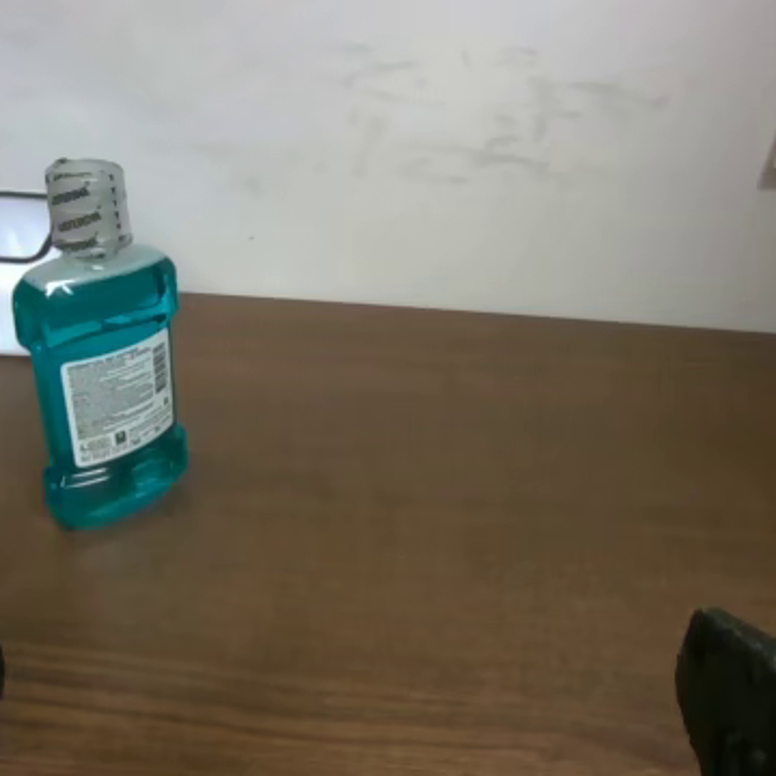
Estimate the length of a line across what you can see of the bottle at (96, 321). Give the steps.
Actual size ≈ 17.4 cm
Endpoints: (86, 161), (109, 522)
Size in the image = √((109 - 86)² + (522 - 161)²) = 362 px
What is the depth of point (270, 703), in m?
0.28
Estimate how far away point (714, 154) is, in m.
0.57
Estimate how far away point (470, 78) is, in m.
0.55
